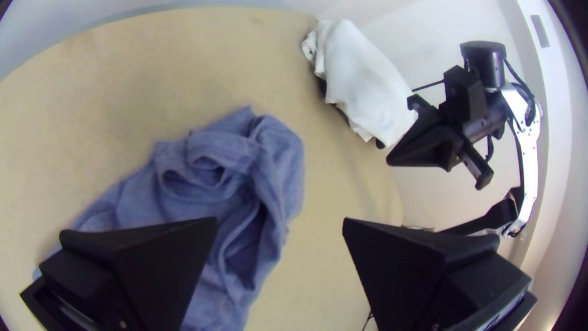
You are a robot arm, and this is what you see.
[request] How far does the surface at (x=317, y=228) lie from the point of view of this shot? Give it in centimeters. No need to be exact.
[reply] The camera is 33 centimeters from the surface at (x=317, y=228).
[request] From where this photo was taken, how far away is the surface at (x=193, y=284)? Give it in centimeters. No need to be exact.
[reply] 7 centimeters.
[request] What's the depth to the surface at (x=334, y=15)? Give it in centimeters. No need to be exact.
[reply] Maybe 78 centimeters.
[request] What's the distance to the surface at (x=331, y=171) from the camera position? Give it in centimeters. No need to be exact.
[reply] 39 centimeters from the camera.
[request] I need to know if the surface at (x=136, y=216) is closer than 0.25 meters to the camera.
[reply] Yes.
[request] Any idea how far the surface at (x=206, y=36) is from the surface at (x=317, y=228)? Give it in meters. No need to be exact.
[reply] Looks like 0.34 meters.
